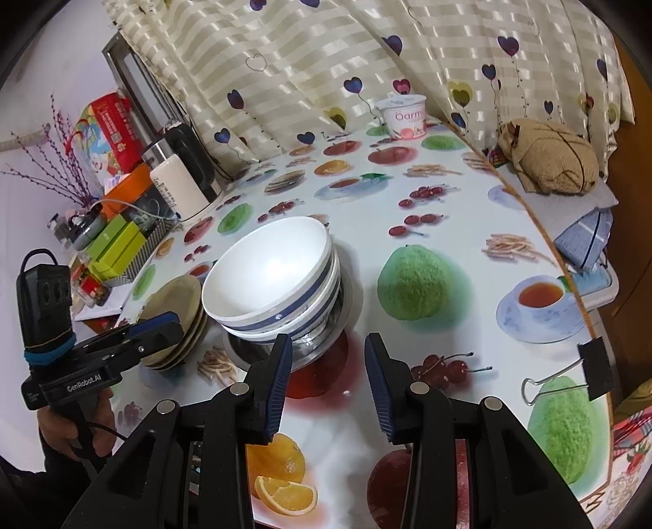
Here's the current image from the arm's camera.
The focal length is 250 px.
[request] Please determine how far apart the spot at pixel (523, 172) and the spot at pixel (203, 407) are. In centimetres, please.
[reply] 70 centimetres
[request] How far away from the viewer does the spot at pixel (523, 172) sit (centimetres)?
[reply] 43 centimetres
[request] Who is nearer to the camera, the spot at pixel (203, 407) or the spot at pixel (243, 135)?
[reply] the spot at pixel (203, 407)
